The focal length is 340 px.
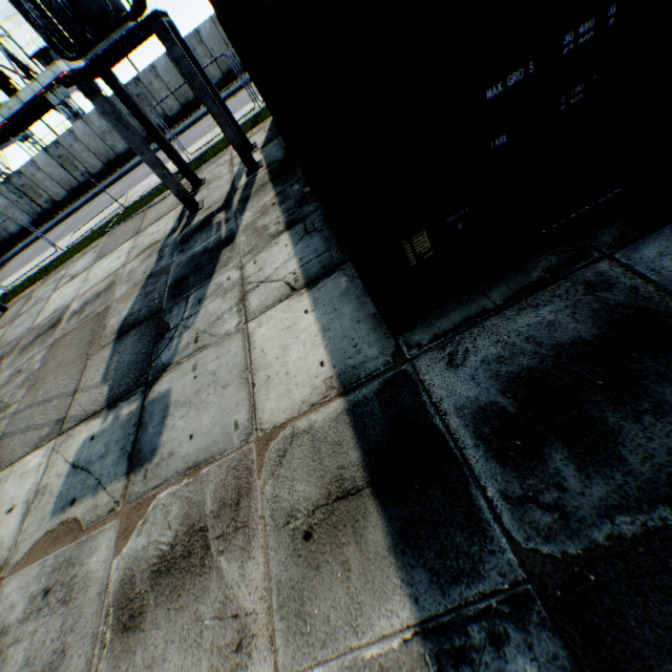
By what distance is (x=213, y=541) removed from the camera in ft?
10.7

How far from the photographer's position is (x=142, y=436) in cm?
477

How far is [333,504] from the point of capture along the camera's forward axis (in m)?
2.94

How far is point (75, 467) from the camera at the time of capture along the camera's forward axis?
507 centimetres

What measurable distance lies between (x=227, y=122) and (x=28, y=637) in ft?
33.4

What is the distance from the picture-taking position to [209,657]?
2.67m

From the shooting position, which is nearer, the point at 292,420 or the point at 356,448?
the point at 356,448

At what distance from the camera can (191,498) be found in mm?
3701

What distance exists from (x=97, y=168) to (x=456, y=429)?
32.2 m

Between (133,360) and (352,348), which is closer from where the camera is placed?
(352,348)

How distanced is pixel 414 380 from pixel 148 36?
11651mm

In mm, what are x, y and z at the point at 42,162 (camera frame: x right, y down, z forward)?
(-21126, -12509, 24188)

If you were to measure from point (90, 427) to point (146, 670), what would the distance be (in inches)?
152

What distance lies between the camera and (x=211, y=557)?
318cm

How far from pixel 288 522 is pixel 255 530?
14.0 inches

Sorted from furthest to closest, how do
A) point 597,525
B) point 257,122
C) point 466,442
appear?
1. point 257,122
2. point 466,442
3. point 597,525

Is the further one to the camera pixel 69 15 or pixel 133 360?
pixel 69 15

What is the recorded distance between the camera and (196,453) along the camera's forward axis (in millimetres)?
4070

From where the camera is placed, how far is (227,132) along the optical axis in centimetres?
888

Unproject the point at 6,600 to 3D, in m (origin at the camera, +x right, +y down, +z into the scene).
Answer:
(-4.01, 3.21, 4.09)

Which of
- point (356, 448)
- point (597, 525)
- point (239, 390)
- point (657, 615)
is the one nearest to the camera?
point (657, 615)

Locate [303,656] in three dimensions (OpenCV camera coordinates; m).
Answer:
(-0.23, 2.28, 2.39)

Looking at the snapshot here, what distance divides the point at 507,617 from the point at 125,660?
3.26 meters
